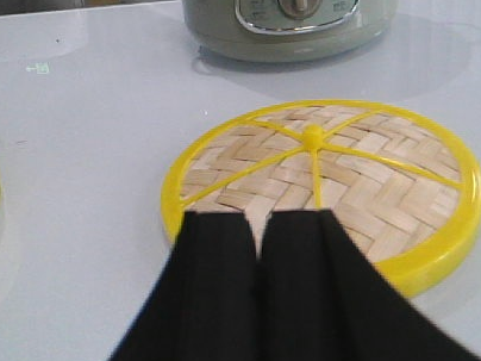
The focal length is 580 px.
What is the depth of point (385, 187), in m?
0.368
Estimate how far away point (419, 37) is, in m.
0.659
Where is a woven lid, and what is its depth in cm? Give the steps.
Position in the image: (397, 178)
Edges: (189, 148), (480, 221)
Size in the image = √((480 - 189)² + (221 - 148)²) = 300 px
Real size ≈ 21.3 cm
Depth = focal length × real size / size in the image = 580 × 21.3 / 300 = 41.2 cm
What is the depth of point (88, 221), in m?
0.421
